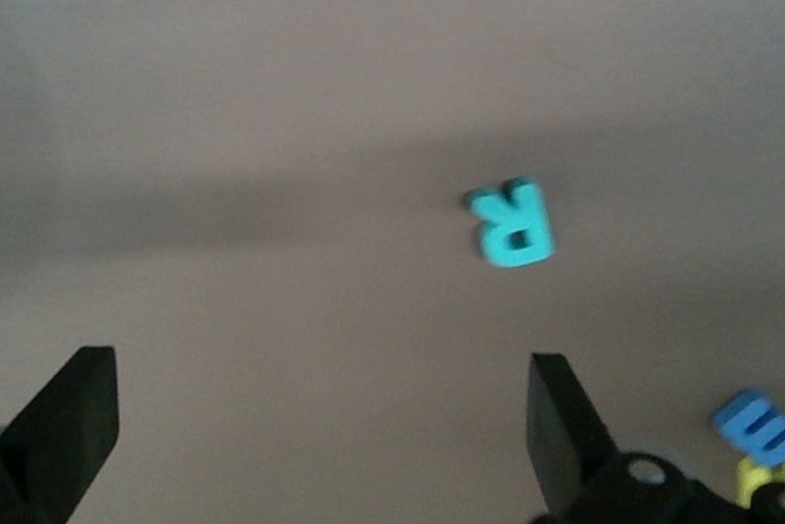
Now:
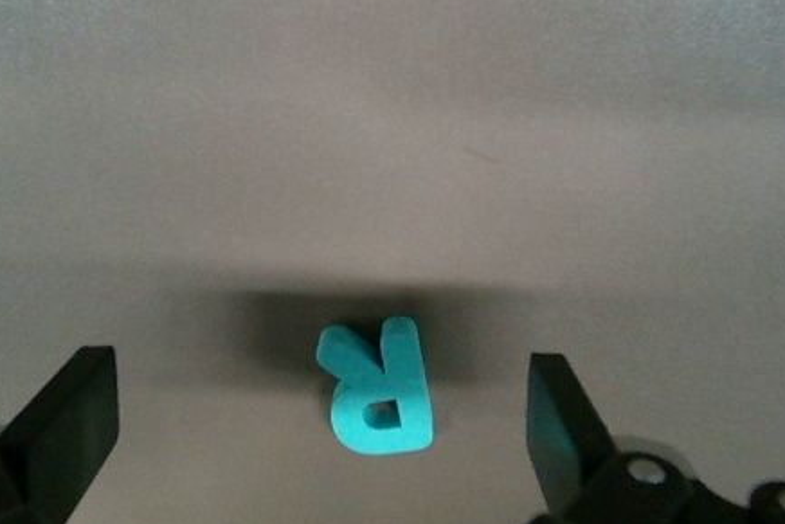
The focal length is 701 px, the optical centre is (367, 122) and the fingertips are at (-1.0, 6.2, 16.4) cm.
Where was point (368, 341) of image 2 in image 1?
[501, 194]
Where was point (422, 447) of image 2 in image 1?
[545, 256]
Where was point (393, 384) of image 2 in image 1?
[522, 218]
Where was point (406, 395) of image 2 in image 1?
[532, 224]
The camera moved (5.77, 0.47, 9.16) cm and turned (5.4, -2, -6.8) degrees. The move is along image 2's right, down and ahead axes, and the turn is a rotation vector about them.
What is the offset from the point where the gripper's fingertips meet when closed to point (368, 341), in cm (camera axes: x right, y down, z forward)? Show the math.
Match in image 1: (501, 194)
Lens distortion: small
With the camera's turn undone = (501, 194) rotated by (-5.4, 2, 6.8) degrees = (515, 280)
Parallax in x = 515 - 368 = 147 px
Pixels from centre = 515 - 367 = 148 px
Depth = (focal length * move right - pixels from centre * move ahead) / parallax = (701 * 5.77 - 148 * 9.16) / 147 = (4044.77 - 1355.68) / 147 = 2689.09 / 147 = 18.3 cm
Right of the camera = (x - centre x) * depth / focal length = (368 - 367) * 18.3 / 701 = 0.0 cm
Down from the camera = (y - centre y) * depth / focal length = (341 - 122) * 18.3 / 701 = 5.7 cm
Offset = (right, down, depth) - fingertips = (0.0, 5.7, 18.3) - (-1.0, 6.2, 16.4) = (1.0, -0.5, 1.9) cm
Would closing now pinch that exact spot? no
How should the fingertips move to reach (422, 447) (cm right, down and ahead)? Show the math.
Match in image 1: (545, 256)
Lens distortion: small
With the camera's turn undone = (545, 256) rotated by (-5.4, 2, 6.8) degrees = (554, 350)
Parallax in x = 554 - 422 = 132 px
Pixels from centre = 554 - 367 = 187 px
Depth = (focal length * move right - pixels from centre * move ahead) / parallax = (701 * 5.77 - 187 * 9.16) / 132 = (4044.77 - 1712.92) / 132 = 2331.85 / 132 = 17.7 cm
Right of the camera = (x - centre x) * depth / focal length = (422 - 367) * 17.7 / 701 = 1.4 cm
Down from the camera = (y - centre y) * depth / focal length = (447 - 122) * 17.7 / 701 = 8.2 cm
Offset = (right, down, depth) - fingertips = (1.4, 8.2, 17.7) - (-1.0, 6.2, 16.4) = (2.4, 2.0, 1.3) cm
Would closing now pinch that exact spot? no
